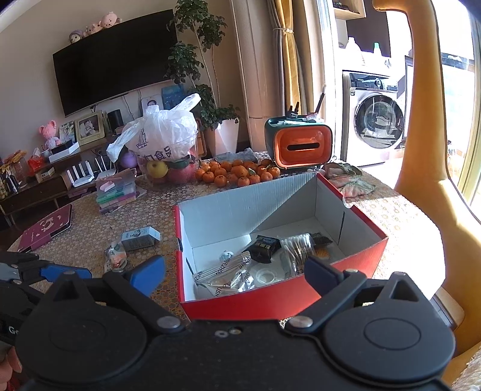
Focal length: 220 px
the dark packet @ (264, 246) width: 0.038 m
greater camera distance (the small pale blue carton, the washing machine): The washing machine
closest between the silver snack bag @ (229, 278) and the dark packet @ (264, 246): The silver snack bag
